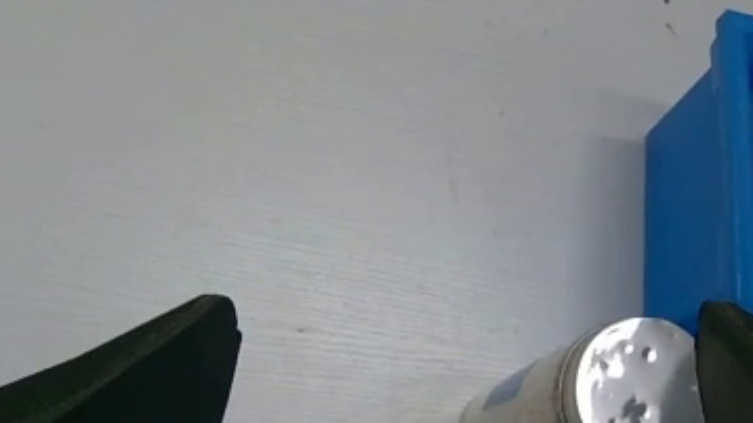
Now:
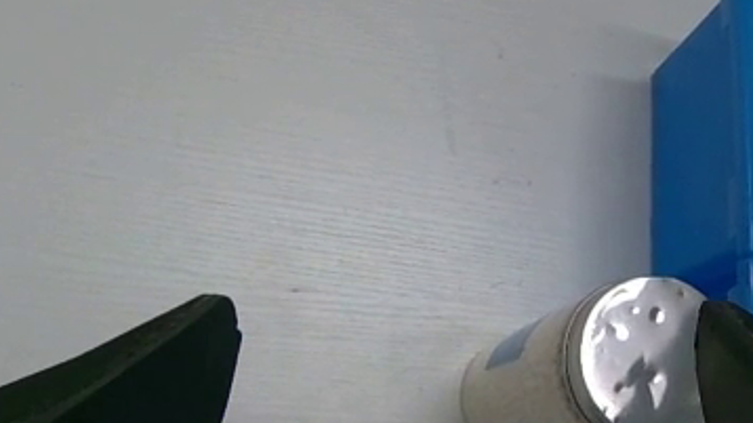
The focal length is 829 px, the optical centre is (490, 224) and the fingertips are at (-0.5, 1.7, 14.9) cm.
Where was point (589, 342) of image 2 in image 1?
[584, 377]
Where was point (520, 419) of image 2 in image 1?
out of view
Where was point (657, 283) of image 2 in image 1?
[649, 323]
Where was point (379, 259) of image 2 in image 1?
[382, 303]
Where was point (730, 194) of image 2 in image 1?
[719, 247]
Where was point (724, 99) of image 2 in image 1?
[714, 158]
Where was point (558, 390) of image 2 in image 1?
out of view
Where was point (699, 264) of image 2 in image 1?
[689, 312]
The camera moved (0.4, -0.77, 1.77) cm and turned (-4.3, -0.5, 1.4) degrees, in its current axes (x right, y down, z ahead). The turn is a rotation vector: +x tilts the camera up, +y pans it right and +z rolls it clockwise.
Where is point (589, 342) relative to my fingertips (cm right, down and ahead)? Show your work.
Match in image 1: (584, 377)
Lens distortion: small
With the camera's turn undone = (584, 377) rotated by (4.3, 0.5, -1.4) degrees = (593, 311)
Parallax in y = 311 - 342 = -31 px
Pixels from centre = 311 - 224 = 87 px
Depth = (focal length · move down - pixels from centre · move ahead) / parallax = (829 · (-0.77) - 87 · 1.77) / (-31) = (-638.33 - 153.99) / (-31) = -792.32 / (-31) = 25.6 cm
Right of the camera = (x - centre x) · depth / focal length = (589 - 490) · 25.6 / 829 = 3.1 cm
Down from the camera = (y - centre y) · depth / focal length = (342 - 224) · 25.6 / 829 = 3.6 cm
Offset = (right, down, depth) - fingertips = (3.1, 3.6, 25.6) - (-0.5, 1.7, 14.9) = (3.6, 1.9, 10.7) cm
Between the fingers? no
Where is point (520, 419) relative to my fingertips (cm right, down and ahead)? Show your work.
Match in image 1: out of view, so can't triangulate
Depth by eye ≈ 32.0 cm
Right of the camera = (x - centre x) · depth / focal length = (520 - 490) · 32.0 / 829 = 1.2 cm
Down from the camera = (y - centre y) · depth / focal length = (419 - 224) · 32.0 / 829 = 7.5 cm
Offset = (right, down, depth) - fingertips = (1.2, 7.5, 32.0) - (-0.5, 1.7, 14.9) = (1.7, 5.8, 17.1) cm
Between the fingers? no
